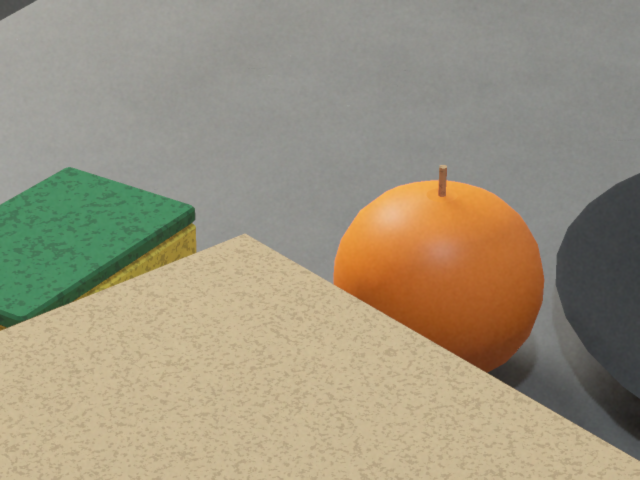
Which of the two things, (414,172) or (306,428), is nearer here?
(306,428)

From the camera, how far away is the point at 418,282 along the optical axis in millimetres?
509

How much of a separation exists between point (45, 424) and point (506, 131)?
1.079 feet

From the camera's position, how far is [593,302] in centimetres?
56.1

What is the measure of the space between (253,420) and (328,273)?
0.17 m

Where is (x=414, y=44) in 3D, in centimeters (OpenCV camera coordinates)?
(4.6, -9.6, 80.8)

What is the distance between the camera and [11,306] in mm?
515

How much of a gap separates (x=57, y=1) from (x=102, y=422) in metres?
0.45

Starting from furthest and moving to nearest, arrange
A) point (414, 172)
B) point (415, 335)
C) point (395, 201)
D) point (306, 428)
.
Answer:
point (414, 172) > point (395, 201) > point (415, 335) > point (306, 428)

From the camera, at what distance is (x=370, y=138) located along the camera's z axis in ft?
2.34

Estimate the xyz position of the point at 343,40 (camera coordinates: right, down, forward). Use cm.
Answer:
(1.2, -9.8, 81.2)

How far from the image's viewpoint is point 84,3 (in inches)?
33.68

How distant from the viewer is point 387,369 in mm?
472

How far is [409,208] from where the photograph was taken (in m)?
0.52

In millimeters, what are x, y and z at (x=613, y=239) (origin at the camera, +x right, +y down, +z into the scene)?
(107, 0, 603)

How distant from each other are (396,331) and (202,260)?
74 mm

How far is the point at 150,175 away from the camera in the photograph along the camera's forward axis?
68.1 centimetres

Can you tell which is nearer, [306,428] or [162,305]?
[306,428]

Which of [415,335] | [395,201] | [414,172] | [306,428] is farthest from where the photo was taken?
[414,172]

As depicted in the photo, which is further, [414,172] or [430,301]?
[414,172]

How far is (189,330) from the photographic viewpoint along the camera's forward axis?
49.0cm

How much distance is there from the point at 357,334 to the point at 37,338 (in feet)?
0.31

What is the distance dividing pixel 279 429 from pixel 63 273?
12.1cm
